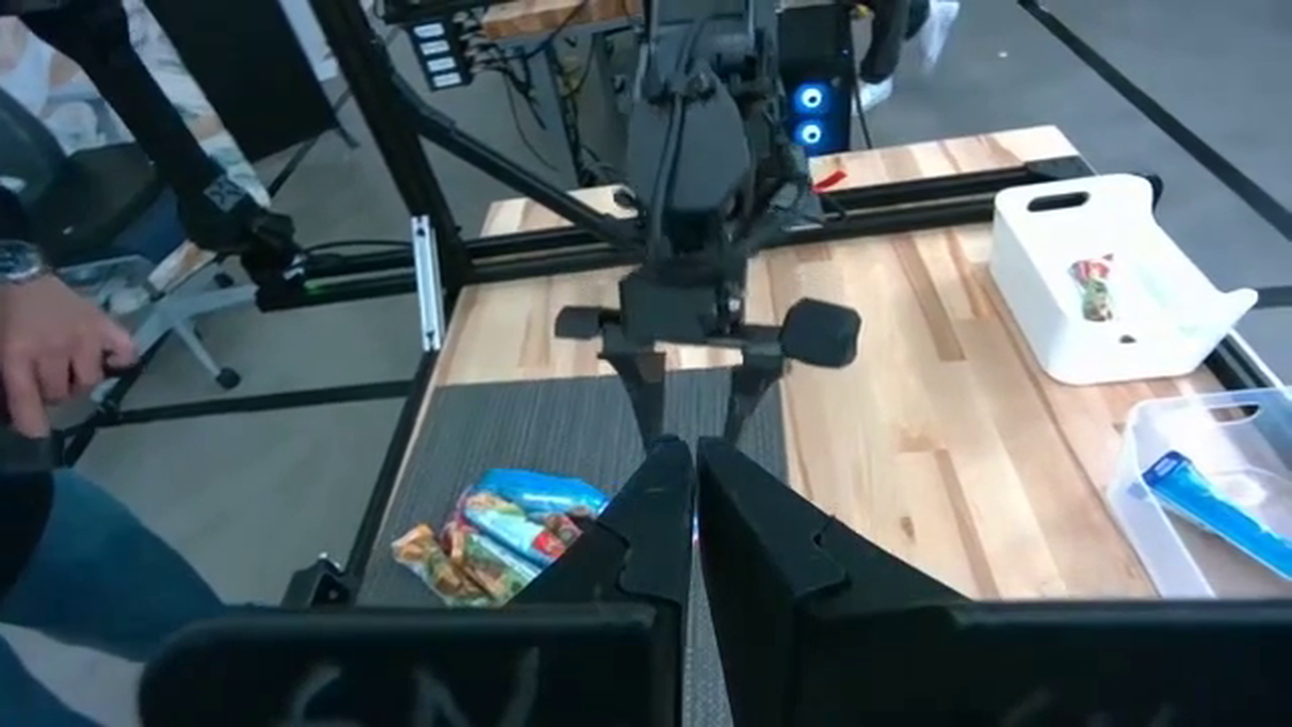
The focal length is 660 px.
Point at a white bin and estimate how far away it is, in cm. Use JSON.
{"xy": [1070, 221], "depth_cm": 64.3}
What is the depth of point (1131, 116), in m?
2.283
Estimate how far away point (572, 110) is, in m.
1.806
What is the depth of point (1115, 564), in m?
0.455
